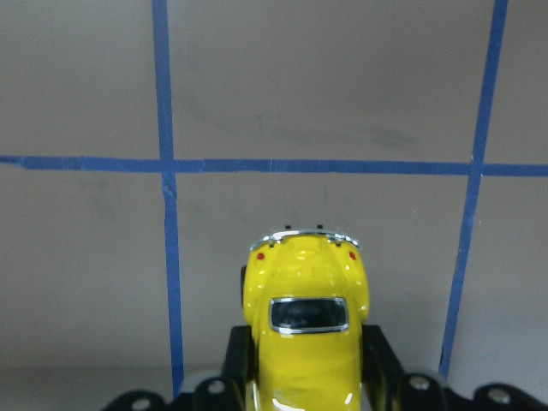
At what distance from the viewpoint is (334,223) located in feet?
1.043

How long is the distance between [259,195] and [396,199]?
0.109m

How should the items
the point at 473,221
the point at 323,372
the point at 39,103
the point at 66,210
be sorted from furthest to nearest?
the point at 473,221
the point at 66,210
the point at 39,103
the point at 323,372

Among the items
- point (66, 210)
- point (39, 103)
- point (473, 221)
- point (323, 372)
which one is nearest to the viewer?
point (323, 372)

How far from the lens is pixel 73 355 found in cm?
33.2

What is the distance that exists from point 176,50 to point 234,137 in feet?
0.234

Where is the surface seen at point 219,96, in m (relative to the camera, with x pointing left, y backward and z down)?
(0.043, -0.287, -0.077)

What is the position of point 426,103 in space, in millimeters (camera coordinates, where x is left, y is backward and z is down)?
(-111, -298, -75)

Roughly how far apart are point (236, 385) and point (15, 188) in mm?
264

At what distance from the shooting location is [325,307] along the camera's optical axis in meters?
0.134

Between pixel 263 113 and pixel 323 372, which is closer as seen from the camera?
pixel 323 372

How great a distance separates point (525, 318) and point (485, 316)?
39 millimetres

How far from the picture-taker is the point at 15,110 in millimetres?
280

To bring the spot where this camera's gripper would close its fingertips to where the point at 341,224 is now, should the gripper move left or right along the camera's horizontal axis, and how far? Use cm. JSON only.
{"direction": "right", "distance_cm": 3.9}

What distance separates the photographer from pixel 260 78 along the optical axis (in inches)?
11.23

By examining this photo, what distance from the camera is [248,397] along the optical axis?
134mm

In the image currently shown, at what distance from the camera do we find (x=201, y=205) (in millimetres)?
307

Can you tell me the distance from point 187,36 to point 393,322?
0.283m

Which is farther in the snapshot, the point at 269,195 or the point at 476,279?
the point at 476,279

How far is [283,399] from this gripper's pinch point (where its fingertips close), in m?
0.031

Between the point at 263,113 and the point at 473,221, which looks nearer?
the point at 263,113

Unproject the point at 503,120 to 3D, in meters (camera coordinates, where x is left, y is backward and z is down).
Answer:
(-0.174, -0.306, -0.064)

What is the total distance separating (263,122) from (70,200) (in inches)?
6.18

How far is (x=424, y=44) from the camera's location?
0.941ft

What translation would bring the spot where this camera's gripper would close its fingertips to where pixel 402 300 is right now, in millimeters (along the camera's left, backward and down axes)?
(-95, -180, 23)

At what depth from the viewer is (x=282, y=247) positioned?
150 millimetres

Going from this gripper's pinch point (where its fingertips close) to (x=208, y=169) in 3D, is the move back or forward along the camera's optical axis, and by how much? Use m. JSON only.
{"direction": "forward", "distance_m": 0.140}
